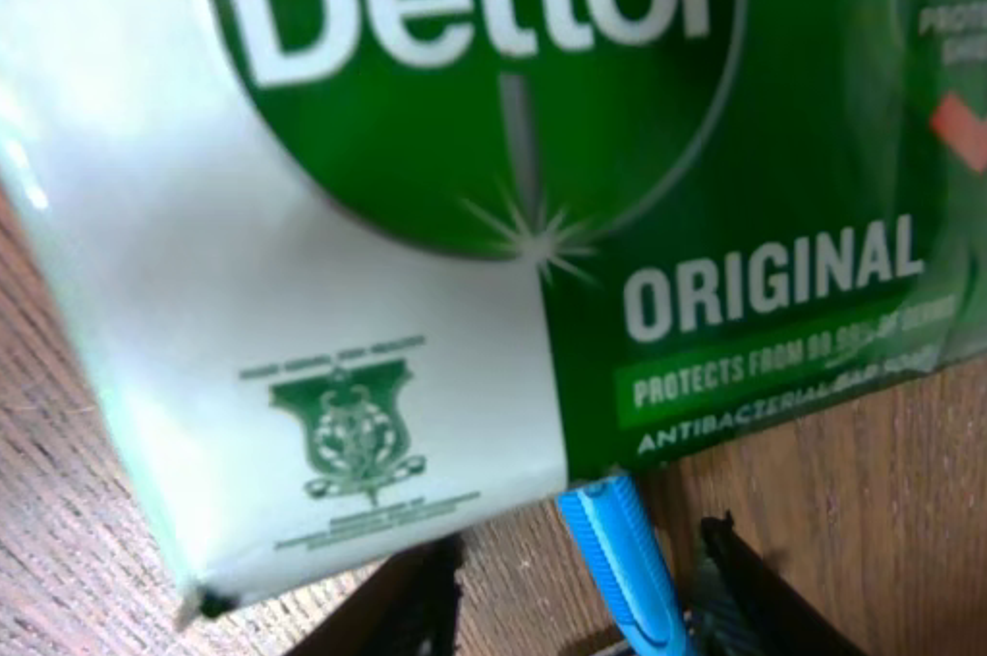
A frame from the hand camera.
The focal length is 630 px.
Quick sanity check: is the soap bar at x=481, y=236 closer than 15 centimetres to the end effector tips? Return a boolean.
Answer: True
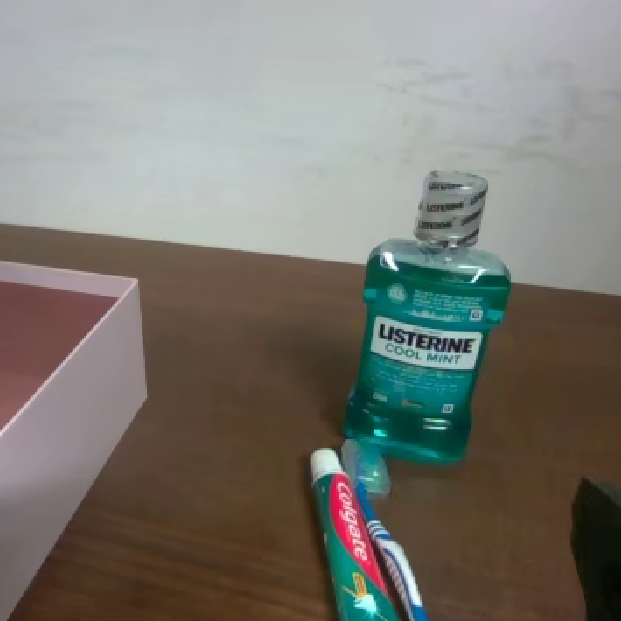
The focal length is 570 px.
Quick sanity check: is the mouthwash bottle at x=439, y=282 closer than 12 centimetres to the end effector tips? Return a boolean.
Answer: False
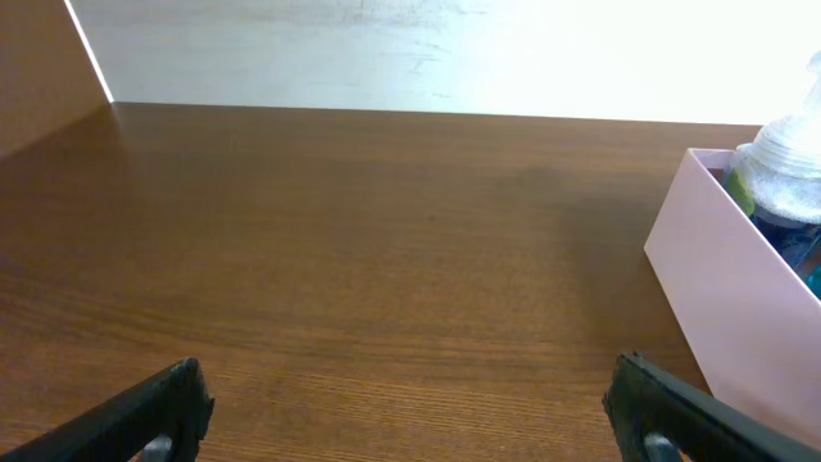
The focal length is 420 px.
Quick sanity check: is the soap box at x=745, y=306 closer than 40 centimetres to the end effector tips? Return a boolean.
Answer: True
